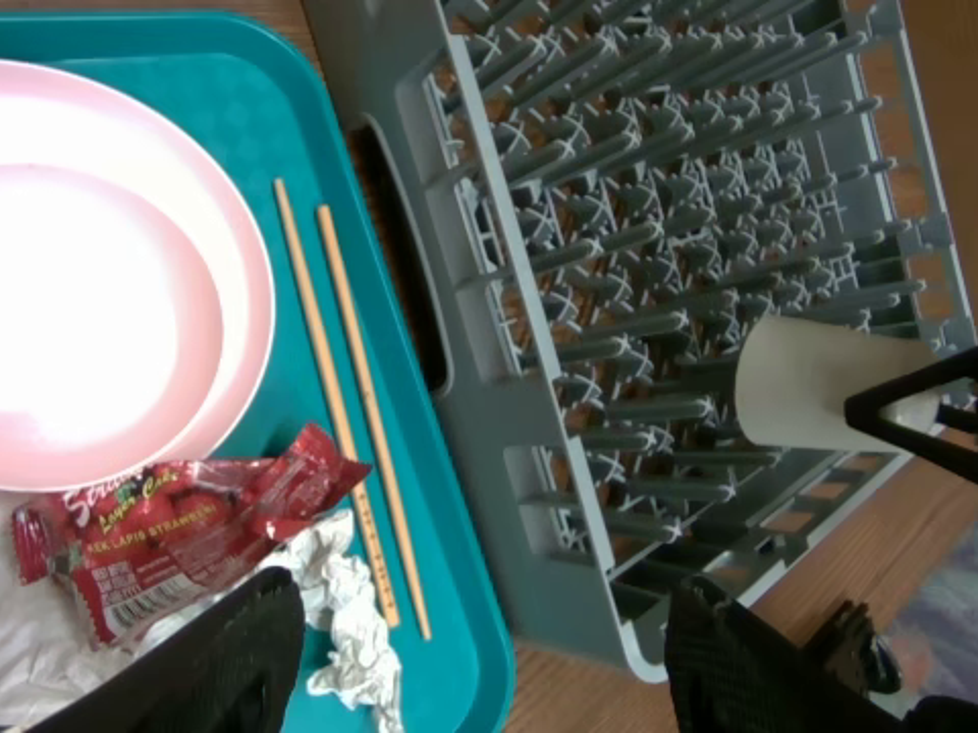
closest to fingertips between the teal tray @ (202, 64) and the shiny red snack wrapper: shiny red snack wrapper
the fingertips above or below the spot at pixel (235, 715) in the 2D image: above
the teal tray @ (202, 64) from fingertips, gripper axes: left: 0.140 m / up: 0.064 m / forward: 0.285 m
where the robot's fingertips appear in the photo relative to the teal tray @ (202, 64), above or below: below
